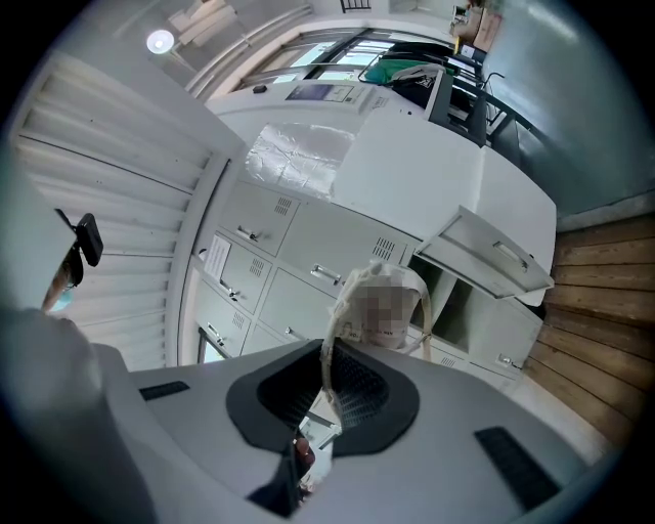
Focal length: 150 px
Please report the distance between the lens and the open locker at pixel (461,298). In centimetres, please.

The depth is 65.1 cm.

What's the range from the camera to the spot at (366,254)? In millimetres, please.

536 mm from the camera.

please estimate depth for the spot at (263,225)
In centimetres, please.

Around 64.2 cm.

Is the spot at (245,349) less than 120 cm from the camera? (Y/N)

Y

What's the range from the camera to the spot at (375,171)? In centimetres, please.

Looks like 48.8 cm.

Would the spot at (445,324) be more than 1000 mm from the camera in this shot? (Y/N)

N

